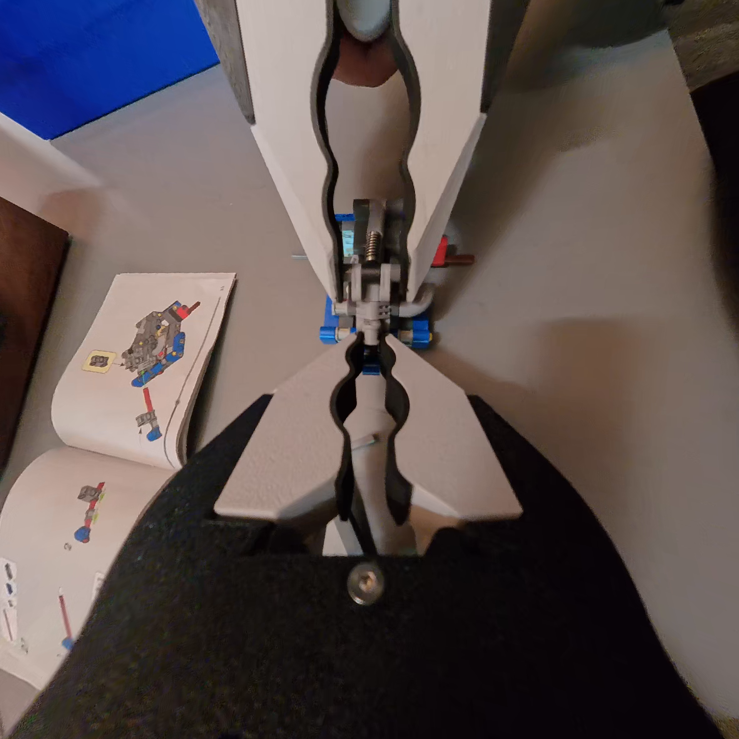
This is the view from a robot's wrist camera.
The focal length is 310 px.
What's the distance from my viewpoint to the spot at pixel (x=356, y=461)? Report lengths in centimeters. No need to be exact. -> about 17 centimeters
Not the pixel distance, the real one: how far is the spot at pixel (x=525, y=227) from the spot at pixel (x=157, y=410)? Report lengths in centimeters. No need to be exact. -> about 24 centimeters
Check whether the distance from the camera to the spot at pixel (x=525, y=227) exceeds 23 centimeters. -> no
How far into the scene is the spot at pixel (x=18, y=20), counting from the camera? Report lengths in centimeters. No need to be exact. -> about 21 centimeters
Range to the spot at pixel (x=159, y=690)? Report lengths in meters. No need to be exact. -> about 0.04 meters
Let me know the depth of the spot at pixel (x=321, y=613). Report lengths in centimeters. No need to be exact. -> about 5 centimeters
